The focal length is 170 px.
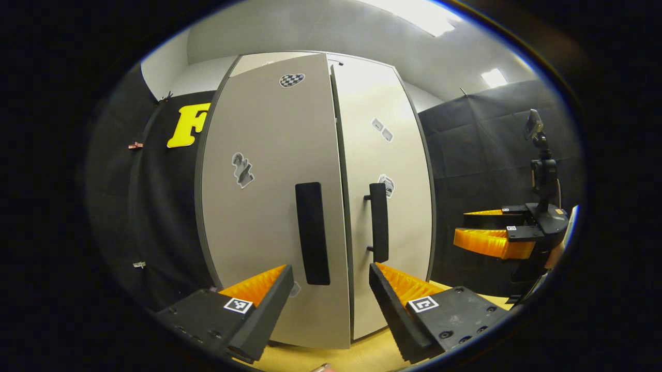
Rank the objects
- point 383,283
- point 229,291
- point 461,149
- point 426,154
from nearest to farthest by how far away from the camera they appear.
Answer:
point 229,291 → point 383,283 → point 426,154 → point 461,149

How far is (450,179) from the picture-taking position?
0.916 m

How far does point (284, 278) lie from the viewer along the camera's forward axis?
0.376 ft

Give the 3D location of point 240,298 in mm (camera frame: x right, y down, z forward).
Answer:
(-58, 80, 71)

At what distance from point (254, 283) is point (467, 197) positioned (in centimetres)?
116.7

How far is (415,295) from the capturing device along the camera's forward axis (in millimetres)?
73

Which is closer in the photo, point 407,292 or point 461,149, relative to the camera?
point 407,292

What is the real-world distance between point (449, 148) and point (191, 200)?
5.075ft

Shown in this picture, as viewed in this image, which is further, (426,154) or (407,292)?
(426,154)

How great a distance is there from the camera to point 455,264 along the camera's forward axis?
78.7 cm

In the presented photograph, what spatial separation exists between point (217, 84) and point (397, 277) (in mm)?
1226

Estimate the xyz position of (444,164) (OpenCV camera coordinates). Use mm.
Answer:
(799, -198, 952)

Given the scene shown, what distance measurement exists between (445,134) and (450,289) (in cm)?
124.9

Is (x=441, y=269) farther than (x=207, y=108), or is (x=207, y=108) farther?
(x=441, y=269)

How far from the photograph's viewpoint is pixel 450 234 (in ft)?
2.878

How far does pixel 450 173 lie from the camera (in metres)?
0.911

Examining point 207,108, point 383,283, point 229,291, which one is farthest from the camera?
point 207,108

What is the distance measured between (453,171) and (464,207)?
288 millimetres

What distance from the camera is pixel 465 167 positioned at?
807mm

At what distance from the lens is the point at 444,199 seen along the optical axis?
957 mm

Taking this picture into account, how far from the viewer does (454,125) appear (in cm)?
83.5

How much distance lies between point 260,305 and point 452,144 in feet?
4.178

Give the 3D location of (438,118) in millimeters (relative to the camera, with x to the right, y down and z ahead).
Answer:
(812, -602, 948)
